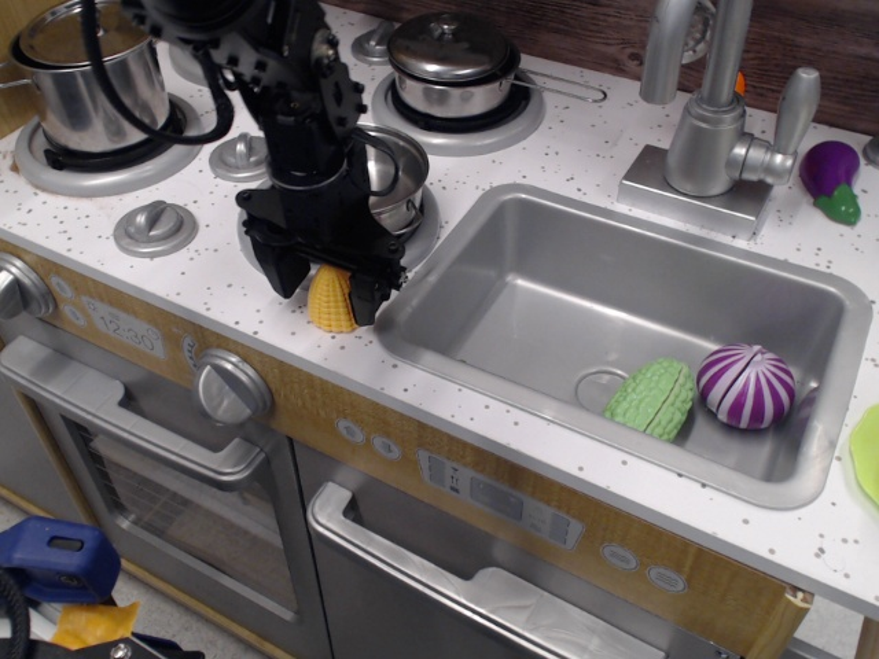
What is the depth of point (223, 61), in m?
0.34
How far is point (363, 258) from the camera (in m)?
0.45
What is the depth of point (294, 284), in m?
0.51
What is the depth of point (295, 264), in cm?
49.8
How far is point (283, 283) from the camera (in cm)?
49.2
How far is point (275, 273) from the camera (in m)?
0.48
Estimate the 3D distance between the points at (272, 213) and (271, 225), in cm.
1.2
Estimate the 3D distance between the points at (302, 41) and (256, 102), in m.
0.06
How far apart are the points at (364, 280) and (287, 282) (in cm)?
7.1
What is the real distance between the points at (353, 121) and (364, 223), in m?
0.06
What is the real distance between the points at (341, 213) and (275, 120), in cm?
7.0
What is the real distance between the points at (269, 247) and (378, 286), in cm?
6.5
